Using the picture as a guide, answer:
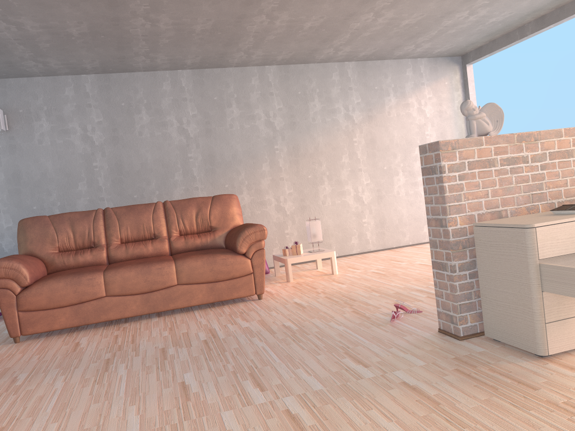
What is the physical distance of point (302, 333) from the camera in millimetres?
3129

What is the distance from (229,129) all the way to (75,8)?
2.44 meters

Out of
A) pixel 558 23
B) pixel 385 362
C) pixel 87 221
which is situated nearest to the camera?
pixel 385 362

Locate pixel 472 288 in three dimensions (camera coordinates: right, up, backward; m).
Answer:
(0.98, -0.39, -2.65)

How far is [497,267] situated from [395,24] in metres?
3.46

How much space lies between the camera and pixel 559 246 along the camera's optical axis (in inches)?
88.1

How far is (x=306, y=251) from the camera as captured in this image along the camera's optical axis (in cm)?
539

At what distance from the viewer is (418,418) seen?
182 cm

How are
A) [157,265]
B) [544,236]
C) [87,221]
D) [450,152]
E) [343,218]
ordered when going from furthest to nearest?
[343,218] > [87,221] > [157,265] > [450,152] > [544,236]

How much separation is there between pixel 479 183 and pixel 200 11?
9.01ft

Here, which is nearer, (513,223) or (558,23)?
(513,223)

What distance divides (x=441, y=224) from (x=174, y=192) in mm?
3804

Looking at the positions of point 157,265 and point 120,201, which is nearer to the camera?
point 157,265

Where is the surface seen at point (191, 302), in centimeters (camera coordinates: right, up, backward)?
(-80, -72, -413)

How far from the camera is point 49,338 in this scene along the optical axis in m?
3.82

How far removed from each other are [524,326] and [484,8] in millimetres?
3773

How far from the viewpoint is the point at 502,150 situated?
269 centimetres

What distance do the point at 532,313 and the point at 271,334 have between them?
61.7 inches

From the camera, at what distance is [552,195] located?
9.13 feet

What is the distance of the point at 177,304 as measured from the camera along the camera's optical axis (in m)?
4.10

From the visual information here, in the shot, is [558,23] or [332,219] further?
[332,219]

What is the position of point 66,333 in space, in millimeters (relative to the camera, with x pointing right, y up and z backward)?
(-1742, -932, -3926)

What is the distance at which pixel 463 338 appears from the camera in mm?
2629
